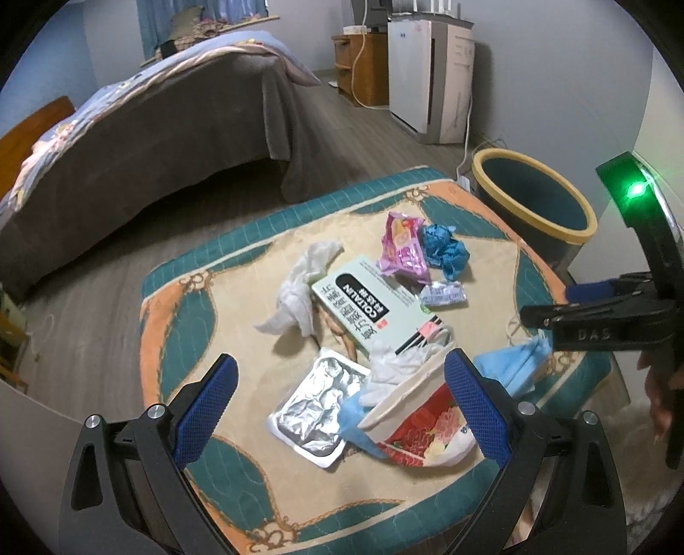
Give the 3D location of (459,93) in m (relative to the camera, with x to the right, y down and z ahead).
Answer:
(0.476, -0.767, 0.790)

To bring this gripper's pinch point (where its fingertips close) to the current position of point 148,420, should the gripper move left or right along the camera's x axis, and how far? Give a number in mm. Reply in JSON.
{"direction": "left", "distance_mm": 60}

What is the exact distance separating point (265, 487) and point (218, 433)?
66mm

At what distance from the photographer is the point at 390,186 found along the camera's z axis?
1.198 feet

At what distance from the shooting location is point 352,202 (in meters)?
0.353

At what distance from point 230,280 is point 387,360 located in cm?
20.9

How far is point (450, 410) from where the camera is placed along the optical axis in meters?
0.162

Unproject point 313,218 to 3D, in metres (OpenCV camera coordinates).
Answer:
(-0.039, -0.085, 0.342)

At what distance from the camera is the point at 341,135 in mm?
1063

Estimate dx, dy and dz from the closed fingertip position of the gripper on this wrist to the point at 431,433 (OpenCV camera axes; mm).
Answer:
(62, 71, 24)

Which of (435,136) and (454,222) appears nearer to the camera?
(454,222)

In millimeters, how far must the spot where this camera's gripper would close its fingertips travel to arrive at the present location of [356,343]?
110

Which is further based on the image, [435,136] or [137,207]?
[435,136]

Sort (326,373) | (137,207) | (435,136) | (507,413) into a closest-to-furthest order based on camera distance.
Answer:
(507,413)
(326,373)
(137,207)
(435,136)

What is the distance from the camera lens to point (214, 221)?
0.746 meters

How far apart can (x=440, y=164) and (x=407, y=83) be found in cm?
42.5

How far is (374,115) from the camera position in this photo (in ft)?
4.025

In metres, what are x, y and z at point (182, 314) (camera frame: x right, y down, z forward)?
(-0.193, 0.039, 0.273)

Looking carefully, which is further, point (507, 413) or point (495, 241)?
point (495, 241)

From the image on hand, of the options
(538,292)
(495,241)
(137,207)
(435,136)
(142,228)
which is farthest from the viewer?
(435,136)

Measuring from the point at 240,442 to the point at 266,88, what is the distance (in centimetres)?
70.7

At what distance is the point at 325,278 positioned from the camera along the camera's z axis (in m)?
0.269

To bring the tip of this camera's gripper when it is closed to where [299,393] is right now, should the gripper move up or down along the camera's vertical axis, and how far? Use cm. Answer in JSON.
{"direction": "down", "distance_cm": 6.3}

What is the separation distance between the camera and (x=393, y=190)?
36.2 cm

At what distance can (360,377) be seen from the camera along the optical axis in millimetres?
221

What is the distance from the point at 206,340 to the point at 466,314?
0.909 feet

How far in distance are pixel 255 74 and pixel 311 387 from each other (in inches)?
27.19
